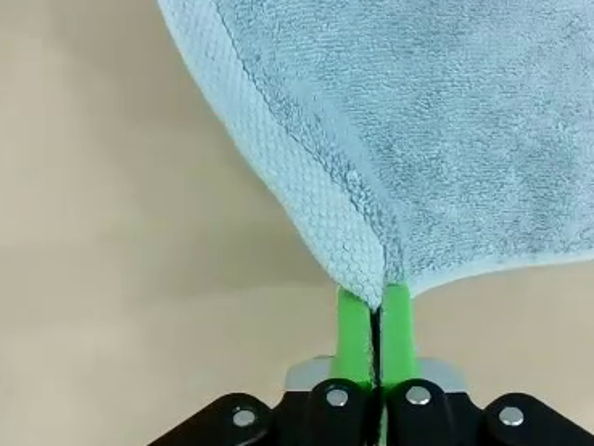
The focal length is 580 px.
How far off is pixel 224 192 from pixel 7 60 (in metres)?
0.097

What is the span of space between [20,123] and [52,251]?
5.5 centimetres

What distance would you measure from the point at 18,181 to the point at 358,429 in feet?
0.568

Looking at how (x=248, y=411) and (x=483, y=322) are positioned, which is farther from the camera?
(x=483, y=322)

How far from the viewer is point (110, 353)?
25.3 cm

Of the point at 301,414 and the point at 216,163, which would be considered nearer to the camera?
the point at 301,414

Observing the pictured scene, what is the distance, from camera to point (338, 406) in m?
0.105

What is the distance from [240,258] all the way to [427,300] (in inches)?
3.32

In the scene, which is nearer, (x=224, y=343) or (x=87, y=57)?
(x=87, y=57)

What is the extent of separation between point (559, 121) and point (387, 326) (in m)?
0.137

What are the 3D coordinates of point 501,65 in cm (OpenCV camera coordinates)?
(7.6, -5.9, 20.4)

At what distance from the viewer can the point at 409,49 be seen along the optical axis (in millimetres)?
200

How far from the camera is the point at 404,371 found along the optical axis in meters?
0.118

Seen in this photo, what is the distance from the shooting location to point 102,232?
0.225 metres

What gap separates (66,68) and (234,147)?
0.225 ft

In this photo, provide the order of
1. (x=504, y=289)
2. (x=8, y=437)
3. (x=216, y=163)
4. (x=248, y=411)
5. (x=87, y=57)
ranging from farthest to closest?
1. (x=8, y=437)
2. (x=504, y=289)
3. (x=216, y=163)
4. (x=87, y=57)
5. (x=248, y=411)

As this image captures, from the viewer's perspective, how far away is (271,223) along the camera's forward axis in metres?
0.228

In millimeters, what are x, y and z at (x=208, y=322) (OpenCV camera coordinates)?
(-38, 43, 248)

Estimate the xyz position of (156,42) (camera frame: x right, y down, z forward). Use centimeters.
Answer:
(-5.0, -6.2, 19.3)

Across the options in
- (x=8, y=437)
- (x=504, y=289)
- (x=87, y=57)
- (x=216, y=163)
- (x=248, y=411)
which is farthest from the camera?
(x=8, y=437)

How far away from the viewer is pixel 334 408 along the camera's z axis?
10.5 cm

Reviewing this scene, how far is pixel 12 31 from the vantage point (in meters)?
0.186

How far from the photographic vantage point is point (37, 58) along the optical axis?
19.1 cm
